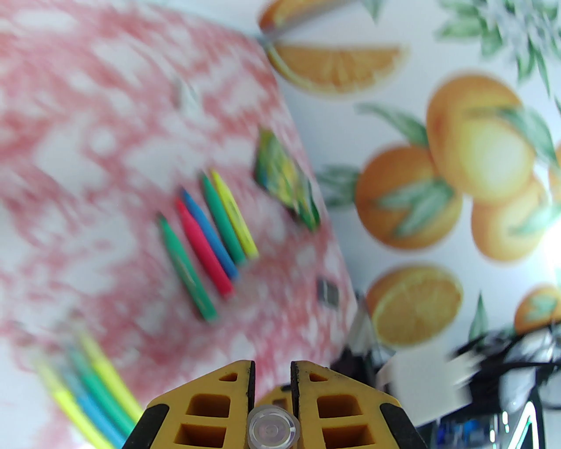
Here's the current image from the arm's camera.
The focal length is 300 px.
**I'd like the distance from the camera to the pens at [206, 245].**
About 0.309 meters.

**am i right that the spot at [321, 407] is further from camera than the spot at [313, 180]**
Nope.

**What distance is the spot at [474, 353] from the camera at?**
About 0.170 meters.

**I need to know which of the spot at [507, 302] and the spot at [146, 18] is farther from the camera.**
The spot at [507, 302].

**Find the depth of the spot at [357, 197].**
About 0.702 meters.

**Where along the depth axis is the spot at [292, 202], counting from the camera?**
About 0.472 meters.

